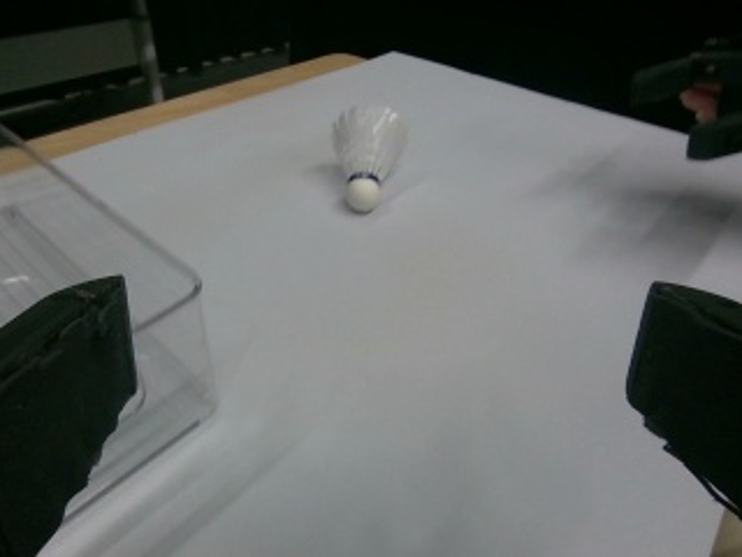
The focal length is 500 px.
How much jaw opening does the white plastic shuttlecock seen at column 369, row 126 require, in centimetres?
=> 4.6
